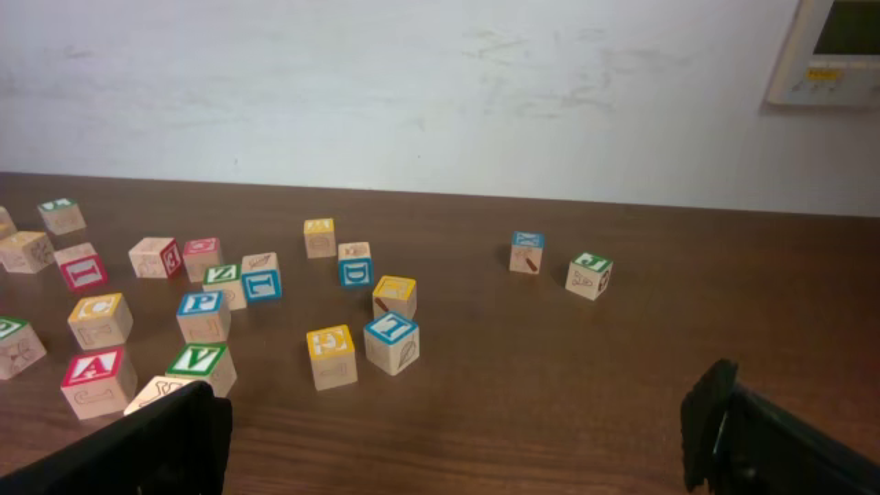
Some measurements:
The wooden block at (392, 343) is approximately 0.046 metres in width.
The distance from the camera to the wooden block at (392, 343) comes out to 0.322 metres.
